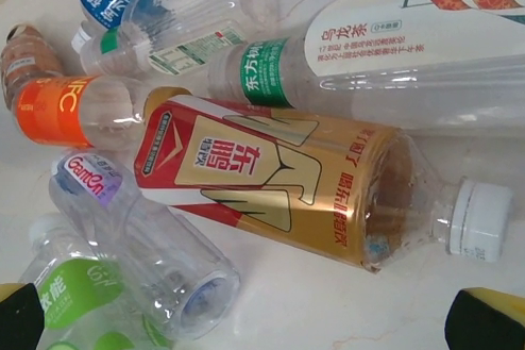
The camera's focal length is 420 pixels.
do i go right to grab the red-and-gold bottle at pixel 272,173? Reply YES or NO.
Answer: YES
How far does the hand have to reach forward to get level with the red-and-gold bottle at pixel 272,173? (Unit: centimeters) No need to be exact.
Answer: 9 cm
